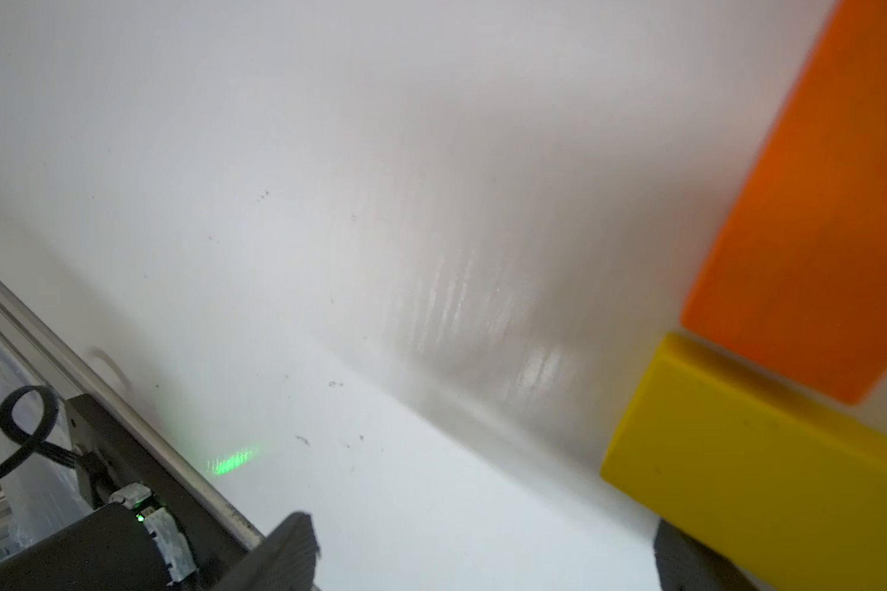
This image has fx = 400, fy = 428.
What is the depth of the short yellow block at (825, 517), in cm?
6.7
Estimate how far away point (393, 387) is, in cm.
11.9
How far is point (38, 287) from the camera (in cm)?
22.3
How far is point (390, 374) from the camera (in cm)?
11.8
